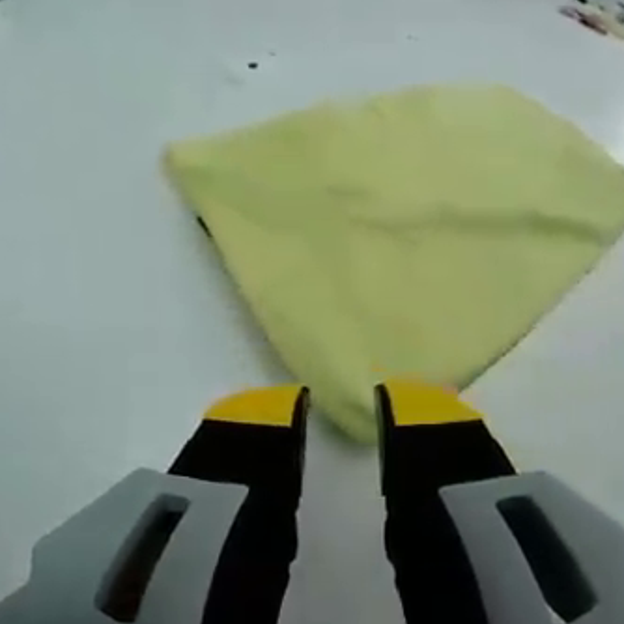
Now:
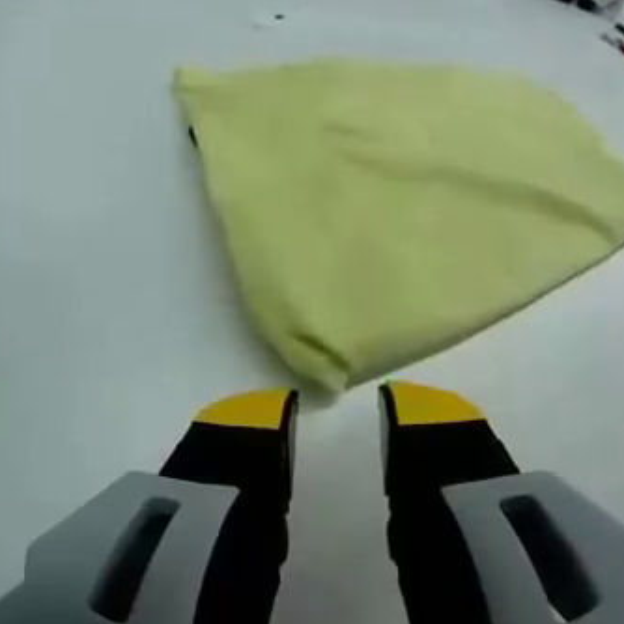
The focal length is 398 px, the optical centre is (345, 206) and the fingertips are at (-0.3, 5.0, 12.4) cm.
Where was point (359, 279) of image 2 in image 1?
[386, 343]
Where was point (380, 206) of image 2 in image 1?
[392, 267]
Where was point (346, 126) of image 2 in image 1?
[348, 186]
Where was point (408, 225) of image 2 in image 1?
[419, 280]
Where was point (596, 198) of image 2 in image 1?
[584, 208]
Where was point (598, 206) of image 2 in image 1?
[587, 216]
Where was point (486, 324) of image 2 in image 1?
[498, 355]
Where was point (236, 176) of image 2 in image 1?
[258, 266]
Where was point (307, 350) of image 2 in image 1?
[356, 417]
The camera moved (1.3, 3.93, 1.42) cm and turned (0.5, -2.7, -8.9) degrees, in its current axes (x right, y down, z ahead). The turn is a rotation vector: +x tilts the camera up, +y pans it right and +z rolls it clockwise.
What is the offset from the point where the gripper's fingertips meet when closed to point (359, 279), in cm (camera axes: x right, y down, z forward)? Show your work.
Same point in image 1: (386, 343)
Lens distortion: too large to triangulate
Depth by eye ≈ 16.7 cm
Right of the camera = (x - centre x) × depth / focal length = (359 - 345) × 16.7 / 398 = 0.6 cm
Down from the camera = (y - centre y) × depth / focal length = (279 - 206) × 16.7 / 398 = 3.1 cm
From the fingertips = (right, down, depth) - fingertips = (0.6, 3.1, 16.7) - (-0.3, 5.0, 12.4) = (0.9, -1.9, 4.3) cm
Between the fingers? no
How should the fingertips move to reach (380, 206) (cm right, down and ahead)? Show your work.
Same point in image 1: (392, 267)
Lens distortion: small
Without the rotation = (392, 267) rotated by (-0.5, 2.7, 8.9) degrees = (401, 279)
Shift in y = 279 - 206 = 73 px
Pixels from centre = 279 - 206 = 73 px
Depth = (focal length × move down - pixels from centre × move ahead) / shift = (398 × 3.93 - 73 × 1.42) / 73 = (1564.14 - 103.66) / 73 = 1460.48 / 73 = 20.0 cm
Right of the camera = (x - centre x) × depth / focal length = (380 - 345) × 20.0 / 398 = 1.8 cm
Down from the camera = (y - centre y) × depth / focal length = (206 - 206) × 20.0 / 398 = 0.0 cm
From the fingertips = (right, down, depth) - fingertips = (1.8, 0.0, 20.0) - (-0.3, 5.0, 12.4) = (2.1, -5.0, 7.6) cm
Between the fingers? no
